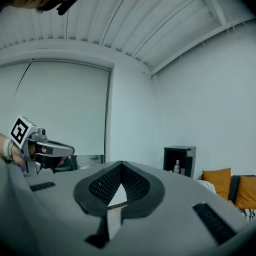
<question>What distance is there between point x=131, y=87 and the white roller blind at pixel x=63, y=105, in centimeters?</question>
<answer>Point x=131, y=87 and the white roller blind at pixel x=63, y=105 sit about 119.8 centimeters from each other.</answer>
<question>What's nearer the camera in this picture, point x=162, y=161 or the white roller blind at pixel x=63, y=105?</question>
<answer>Of point x=162, y=161 and the white roller blind at pixel x=63, y=105, the lower depth value goes to the white roller blind at pixel x=63, y=105.</answer>
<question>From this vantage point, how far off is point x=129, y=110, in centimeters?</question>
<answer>Point x=129, y=110 appears at a camera distance of 122.9 centimeters.</answer>
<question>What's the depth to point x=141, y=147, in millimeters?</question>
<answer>Along the camera's viewing axis, point x=141, y=147 is 1280 millimeters out.</answer>
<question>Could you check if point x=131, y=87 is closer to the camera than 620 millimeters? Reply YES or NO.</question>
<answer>NO</answer>
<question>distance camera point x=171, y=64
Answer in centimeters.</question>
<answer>The estimated depth of point x=171, y=64 from the camera is 125.2 centimeters.</answer>
